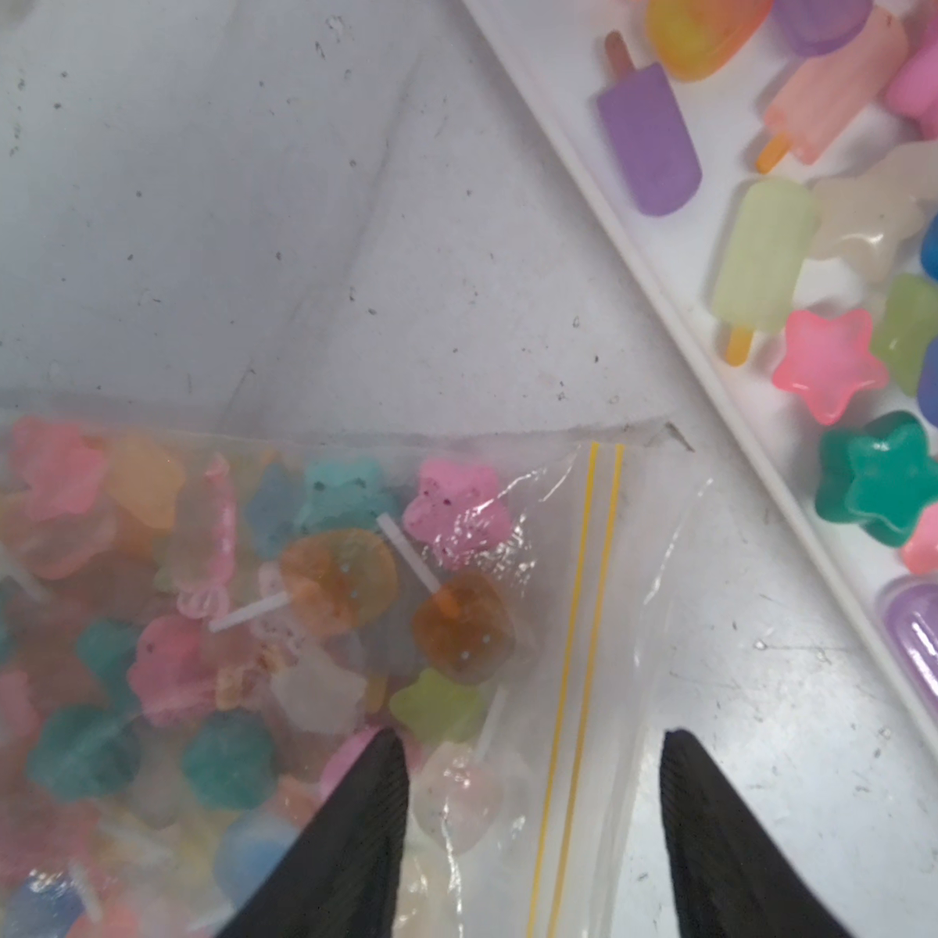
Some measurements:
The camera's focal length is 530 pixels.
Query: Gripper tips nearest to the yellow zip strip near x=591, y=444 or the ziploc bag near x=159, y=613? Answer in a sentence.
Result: Closest is the yellow zip strip.
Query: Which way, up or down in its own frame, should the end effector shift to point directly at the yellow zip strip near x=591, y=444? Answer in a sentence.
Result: Go up.
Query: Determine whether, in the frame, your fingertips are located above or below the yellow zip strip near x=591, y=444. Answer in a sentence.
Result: In the frame, the fingertips are below the yellow zip strip near x=591, y=444.
